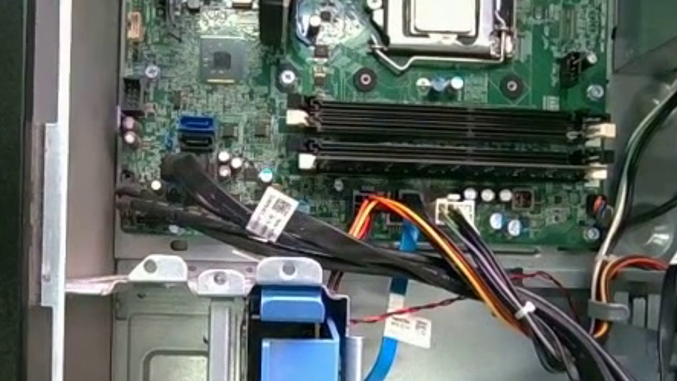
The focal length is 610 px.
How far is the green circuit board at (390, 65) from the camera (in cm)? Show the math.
Physical span ≈ 24.3 cm
Opposite edges: (123, 55), (605, 74)
Span in the image = √((605 - 123)² + (74 - 55)²) = 482 px
Distance = focal length × physical span / span in the image = 610 × 24.3 / 482 = 30.8 cm
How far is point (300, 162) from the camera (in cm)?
27.8
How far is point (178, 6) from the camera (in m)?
0.295
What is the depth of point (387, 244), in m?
0.297
